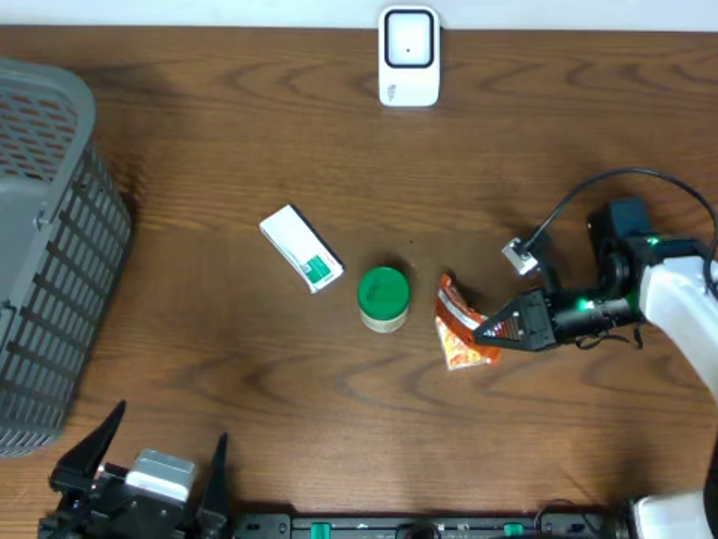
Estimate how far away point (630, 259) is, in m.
0.636
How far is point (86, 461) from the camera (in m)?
0.493
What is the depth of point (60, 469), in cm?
48.3
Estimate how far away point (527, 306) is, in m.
0.750
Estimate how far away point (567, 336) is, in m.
0.735
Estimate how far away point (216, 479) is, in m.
0.530
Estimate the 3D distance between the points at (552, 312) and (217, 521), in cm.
39.7
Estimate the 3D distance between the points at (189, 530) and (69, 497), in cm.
10.2
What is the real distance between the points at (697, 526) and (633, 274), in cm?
22.0
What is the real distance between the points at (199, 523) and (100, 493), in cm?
7.8
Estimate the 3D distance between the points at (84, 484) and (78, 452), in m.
0.025
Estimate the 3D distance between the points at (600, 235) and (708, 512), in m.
0.321
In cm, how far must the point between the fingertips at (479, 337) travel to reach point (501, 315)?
4.2
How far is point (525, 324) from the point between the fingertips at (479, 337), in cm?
6.3
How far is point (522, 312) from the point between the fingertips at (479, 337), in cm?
6.4
